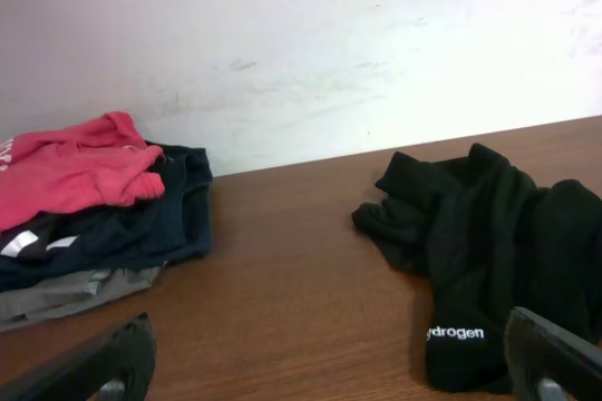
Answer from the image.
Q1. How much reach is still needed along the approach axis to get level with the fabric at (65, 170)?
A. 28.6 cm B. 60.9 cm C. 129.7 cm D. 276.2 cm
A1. A. 28.6 cm

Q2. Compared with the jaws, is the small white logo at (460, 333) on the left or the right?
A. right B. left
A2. A. right

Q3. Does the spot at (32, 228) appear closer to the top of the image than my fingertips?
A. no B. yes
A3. B. yes

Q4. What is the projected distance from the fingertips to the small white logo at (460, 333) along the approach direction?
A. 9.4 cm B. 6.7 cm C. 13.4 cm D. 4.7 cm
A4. C. 13.4 cm

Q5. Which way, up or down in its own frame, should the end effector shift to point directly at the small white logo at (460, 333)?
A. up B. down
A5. B. down

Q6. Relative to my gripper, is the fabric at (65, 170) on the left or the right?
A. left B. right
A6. A. left

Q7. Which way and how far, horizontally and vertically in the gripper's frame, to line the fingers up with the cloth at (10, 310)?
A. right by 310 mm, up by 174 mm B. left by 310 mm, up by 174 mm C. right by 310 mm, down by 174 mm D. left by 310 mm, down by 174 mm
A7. D. left by 310 mm, down by 174 mm

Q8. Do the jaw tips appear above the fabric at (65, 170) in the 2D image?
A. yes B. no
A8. B. no

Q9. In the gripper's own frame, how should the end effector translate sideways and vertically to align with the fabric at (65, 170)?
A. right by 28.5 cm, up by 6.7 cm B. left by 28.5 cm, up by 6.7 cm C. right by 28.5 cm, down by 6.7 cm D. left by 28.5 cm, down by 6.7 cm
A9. D. left by 28.5 cm, down by 6.7 cm

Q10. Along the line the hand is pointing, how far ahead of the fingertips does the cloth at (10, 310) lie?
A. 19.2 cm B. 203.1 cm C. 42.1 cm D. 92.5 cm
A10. A. 19.2 cm

